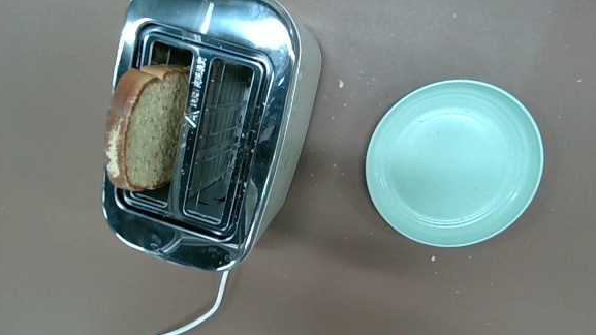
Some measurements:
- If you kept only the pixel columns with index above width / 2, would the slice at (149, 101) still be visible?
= no
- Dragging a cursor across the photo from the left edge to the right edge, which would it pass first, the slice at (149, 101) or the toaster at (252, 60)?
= the slice
